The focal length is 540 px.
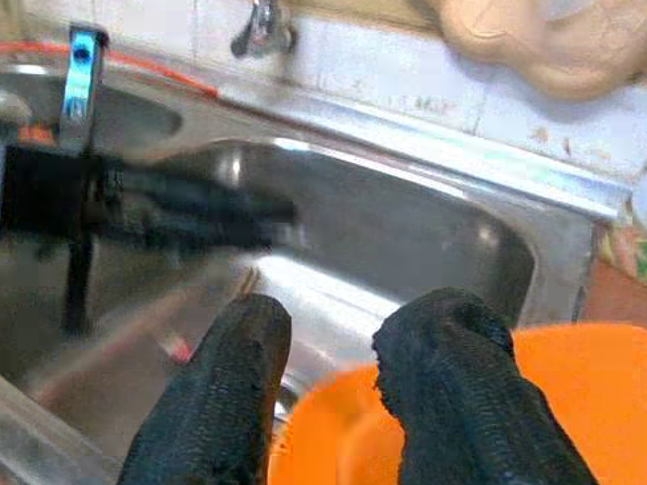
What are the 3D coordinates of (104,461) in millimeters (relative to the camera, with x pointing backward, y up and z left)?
(-218, -93, 93)

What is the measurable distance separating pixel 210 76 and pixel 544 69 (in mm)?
384

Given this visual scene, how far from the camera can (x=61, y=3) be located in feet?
2.525

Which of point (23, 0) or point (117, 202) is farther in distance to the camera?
point (23, 0)

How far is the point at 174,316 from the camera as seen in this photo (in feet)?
1.727

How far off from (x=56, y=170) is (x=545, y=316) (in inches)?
11.80

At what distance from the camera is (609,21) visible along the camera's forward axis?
0.451 metres

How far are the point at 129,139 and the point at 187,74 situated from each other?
0.363 ft

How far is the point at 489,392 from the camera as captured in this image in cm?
6.9

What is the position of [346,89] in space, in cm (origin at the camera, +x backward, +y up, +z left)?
(-60.6, 17.0, -2.5)

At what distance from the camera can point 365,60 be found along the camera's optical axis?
0.584 meters

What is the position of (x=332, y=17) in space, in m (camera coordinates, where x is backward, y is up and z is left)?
(-0.588, 0.243, -0.008)

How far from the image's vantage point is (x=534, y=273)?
1.296 ft

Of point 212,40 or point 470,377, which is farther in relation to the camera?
point 212,40

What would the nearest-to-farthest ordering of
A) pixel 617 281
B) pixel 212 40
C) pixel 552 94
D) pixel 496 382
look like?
pixel 496 382
pixel 617 281
pixel 552 94
pixel 212 40

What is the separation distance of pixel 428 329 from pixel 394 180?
436 millimetres

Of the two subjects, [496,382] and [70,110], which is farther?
[70,110]

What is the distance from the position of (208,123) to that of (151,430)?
0.546m

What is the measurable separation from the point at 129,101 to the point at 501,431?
0.671m

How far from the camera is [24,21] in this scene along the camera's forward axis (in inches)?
30.53

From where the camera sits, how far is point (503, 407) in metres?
0.066

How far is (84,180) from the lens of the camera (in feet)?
0.616

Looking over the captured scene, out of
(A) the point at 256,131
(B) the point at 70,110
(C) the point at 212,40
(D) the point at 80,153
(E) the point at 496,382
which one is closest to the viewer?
(E) the point at 496,382
